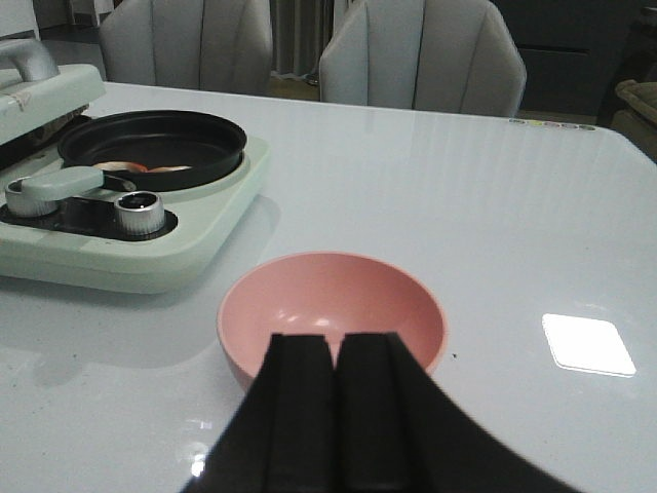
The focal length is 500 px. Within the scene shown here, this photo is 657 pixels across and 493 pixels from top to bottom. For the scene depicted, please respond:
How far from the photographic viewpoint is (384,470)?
7.8 cm

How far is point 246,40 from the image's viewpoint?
4.459 ft

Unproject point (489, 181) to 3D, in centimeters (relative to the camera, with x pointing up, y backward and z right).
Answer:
(6.7, -63.7, 20.6)

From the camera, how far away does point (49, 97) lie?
466 mm

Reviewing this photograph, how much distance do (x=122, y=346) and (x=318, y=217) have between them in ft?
0.79

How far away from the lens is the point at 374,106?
1.32 m

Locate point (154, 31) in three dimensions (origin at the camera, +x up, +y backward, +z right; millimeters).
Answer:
(574, -1440, -483)

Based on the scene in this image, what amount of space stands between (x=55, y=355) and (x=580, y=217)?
523 mm

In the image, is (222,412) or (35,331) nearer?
(222,412)

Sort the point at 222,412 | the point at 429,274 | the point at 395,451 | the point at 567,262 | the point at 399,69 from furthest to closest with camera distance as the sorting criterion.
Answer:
the point at 399,69, the point at 567,262, the point at 429,274, the point at 222,412, the point at 395,451

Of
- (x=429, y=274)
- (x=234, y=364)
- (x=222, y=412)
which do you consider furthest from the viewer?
(x=429, y=274)

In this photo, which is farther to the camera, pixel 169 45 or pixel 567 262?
pixel 169 45

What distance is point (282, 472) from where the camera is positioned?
0.07 metres

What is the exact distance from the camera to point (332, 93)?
123.7 cm

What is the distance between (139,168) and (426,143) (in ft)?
1.42

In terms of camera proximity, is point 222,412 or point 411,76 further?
point 411,76

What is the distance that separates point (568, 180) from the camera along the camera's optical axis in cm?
65.2

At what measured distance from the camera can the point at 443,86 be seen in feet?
4.24

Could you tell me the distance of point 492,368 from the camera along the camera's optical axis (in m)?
0.35

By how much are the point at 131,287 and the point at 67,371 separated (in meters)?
0.07

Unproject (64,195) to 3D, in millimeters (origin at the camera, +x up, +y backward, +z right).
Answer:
(26, -339, -174)

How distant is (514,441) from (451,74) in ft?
3.69

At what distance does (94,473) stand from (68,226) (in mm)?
175
